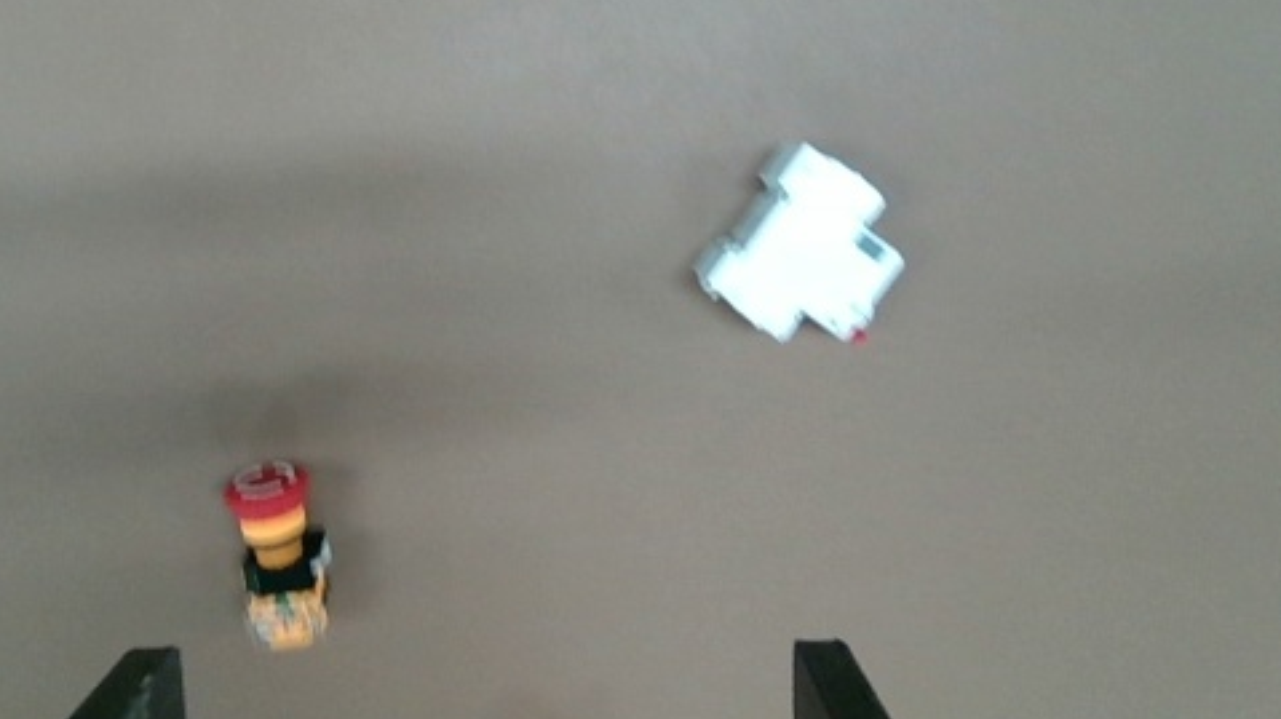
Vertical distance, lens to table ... 470 millimeters
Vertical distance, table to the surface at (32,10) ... 0 millimeters
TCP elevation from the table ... 319 millimeters
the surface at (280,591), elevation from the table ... 24 millimeters
